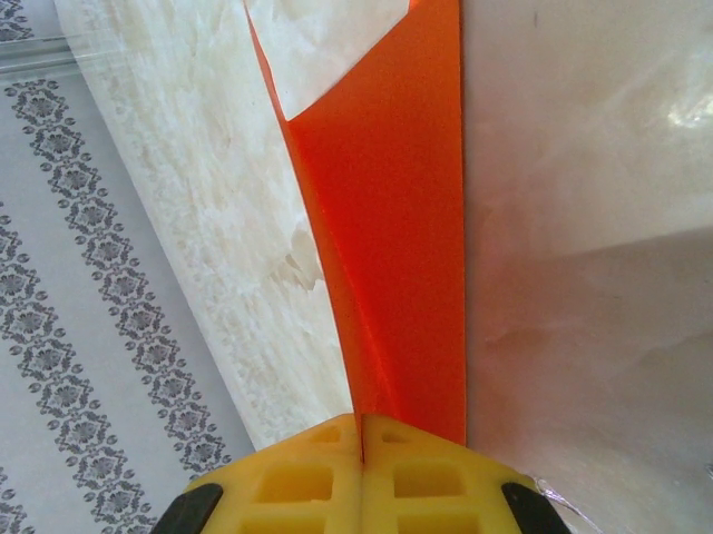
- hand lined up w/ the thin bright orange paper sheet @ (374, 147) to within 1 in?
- nope
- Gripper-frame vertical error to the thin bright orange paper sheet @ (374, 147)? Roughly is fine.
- up by 5 cm
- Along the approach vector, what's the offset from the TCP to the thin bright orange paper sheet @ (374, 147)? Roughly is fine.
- 5 cm
